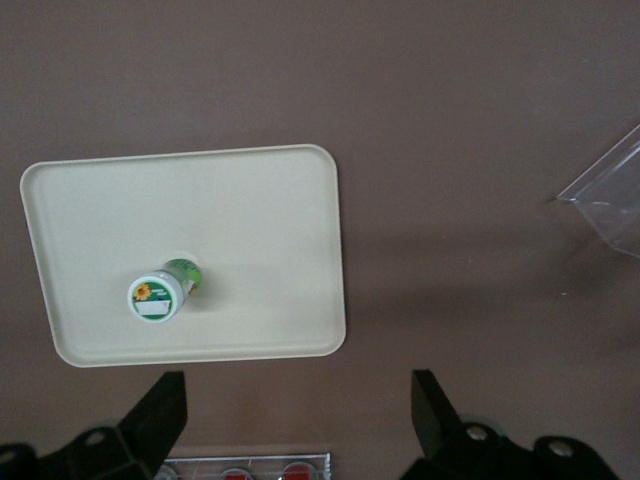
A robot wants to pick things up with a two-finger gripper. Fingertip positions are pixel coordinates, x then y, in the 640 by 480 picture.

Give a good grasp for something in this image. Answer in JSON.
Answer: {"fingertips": [[142, 265], [186, 315]]}

